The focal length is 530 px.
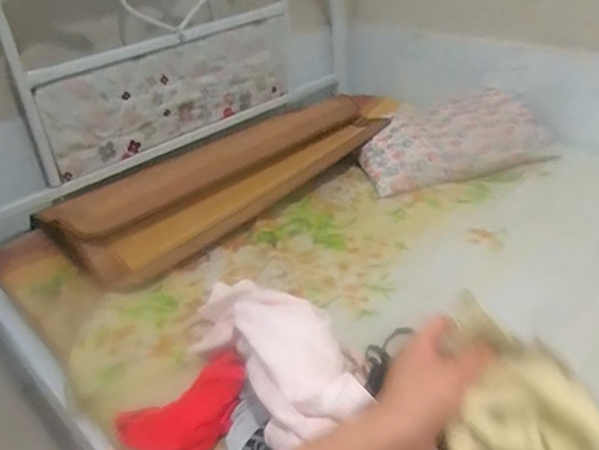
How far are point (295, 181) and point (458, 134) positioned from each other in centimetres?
41.8

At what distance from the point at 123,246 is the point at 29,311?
217mm

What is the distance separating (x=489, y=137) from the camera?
1269mm

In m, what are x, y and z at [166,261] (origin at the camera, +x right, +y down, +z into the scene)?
(-0.256, 0.070, 1.007)

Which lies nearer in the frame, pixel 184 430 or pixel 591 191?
pixel 184 430

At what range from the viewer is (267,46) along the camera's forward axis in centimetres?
145.9

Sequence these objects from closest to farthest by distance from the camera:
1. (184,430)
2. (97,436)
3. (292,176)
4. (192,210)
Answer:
(184,430) < (97,436) < (192,210) < (292,176)

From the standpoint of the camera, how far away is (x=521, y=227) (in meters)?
1.076

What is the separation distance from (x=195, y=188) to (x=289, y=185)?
0.713 feet

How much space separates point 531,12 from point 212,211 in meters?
0.949

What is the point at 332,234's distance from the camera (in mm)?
1075

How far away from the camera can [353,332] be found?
0.821m

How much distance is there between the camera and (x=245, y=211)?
1126mm

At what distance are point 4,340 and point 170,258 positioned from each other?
0.511m

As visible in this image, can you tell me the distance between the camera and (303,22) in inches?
60.26

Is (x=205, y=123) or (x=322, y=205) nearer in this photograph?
(x=322, y=205)

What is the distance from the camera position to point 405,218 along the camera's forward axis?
1.109m

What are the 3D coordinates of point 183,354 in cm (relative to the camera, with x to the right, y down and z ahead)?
(-17.9, 20.1, 81.3)

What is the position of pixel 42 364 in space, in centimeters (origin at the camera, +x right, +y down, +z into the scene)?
(-60.7, 33.0, 123.9)

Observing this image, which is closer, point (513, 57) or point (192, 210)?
point (192, 210)

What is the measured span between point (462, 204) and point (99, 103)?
83.5cm

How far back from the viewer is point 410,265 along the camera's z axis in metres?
0.973

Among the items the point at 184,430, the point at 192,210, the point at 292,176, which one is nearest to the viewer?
the point at 184,430
